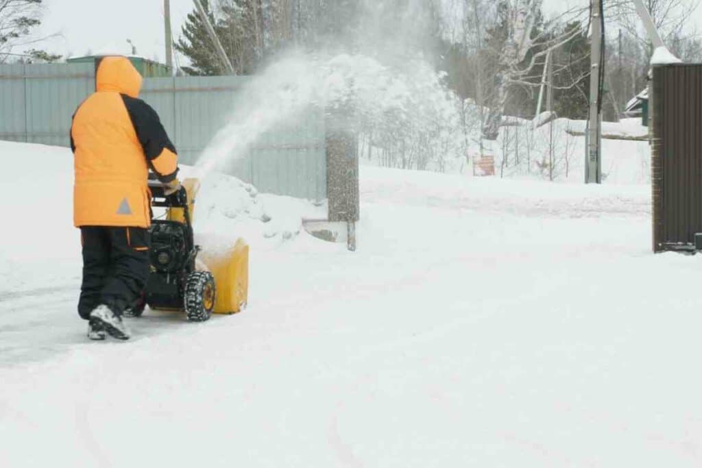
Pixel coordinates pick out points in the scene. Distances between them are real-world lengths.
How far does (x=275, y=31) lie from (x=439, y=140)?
34.7ft

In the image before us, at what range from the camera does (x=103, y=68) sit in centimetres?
621

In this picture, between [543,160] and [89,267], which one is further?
[543,160]

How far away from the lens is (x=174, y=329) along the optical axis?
21.9 feet

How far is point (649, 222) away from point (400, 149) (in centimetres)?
1738

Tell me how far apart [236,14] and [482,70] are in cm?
925

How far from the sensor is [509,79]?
35469 millimetres

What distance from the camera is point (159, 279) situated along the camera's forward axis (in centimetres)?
689

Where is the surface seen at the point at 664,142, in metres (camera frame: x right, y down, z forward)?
(3.88, -1.13, 11.16)

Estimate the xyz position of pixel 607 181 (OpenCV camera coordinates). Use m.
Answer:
(9.78, -1.99, 34.47)

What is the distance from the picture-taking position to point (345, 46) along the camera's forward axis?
47.0 feet

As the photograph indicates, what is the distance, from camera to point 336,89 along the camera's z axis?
45.5 feet

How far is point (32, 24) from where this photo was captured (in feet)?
112

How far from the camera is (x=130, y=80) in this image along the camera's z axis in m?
6.27

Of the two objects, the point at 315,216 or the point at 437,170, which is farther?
the point at 437,170

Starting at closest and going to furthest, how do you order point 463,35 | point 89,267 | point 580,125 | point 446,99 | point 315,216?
1. point 89,267
2. point 315,216
3. point 446,99
4. point 463,35
5. point 580,125

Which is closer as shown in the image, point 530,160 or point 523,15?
point 523,15

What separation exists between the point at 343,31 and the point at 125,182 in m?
8.94

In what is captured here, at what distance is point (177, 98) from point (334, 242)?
11.4 ft

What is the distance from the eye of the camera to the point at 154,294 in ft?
22.8

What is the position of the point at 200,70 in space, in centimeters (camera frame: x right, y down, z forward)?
(-696, -755, 4175)

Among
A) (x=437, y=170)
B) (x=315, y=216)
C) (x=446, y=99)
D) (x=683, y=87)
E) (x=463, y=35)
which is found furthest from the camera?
(x=437, y=170)

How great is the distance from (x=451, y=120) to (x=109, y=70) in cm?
2763
